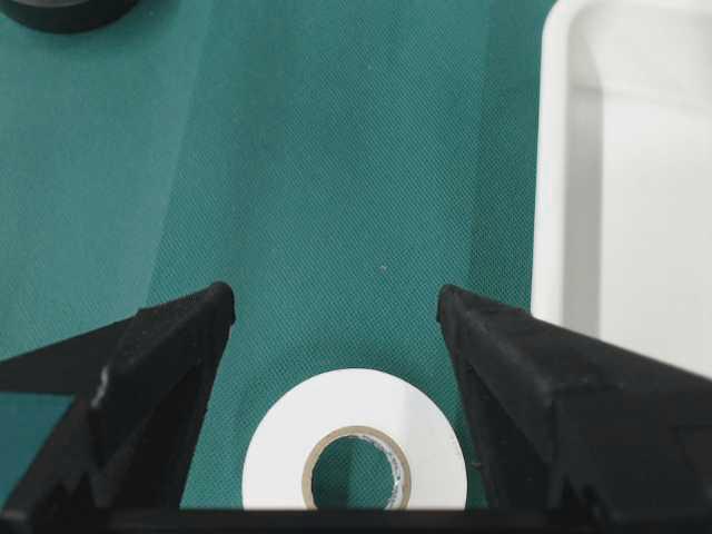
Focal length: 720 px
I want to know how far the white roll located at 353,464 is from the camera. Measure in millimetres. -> About 261mm
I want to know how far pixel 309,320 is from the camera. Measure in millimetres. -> About 273mm
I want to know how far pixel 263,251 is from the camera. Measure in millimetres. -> About 278mm
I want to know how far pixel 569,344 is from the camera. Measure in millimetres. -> About 109mm
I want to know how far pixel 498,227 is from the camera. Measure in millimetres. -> About 291mm
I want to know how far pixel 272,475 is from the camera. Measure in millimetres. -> About 238mm
